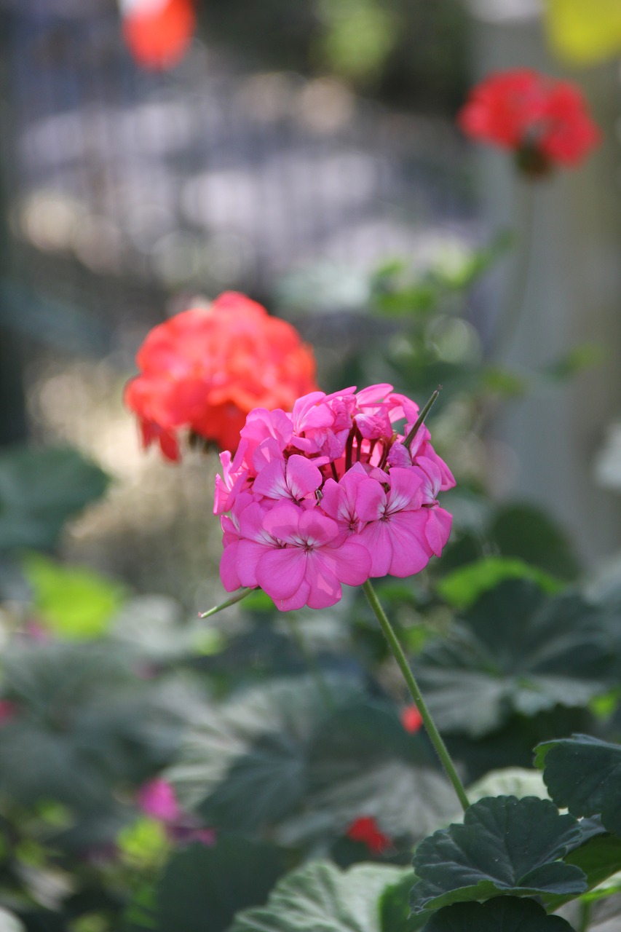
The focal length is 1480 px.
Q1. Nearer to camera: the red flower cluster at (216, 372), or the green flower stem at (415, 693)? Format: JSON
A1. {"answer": "green flower stem"}

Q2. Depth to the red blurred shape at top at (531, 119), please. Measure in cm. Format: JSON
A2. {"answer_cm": 97.3}

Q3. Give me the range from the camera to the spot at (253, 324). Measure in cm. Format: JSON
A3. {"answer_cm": 70.8}

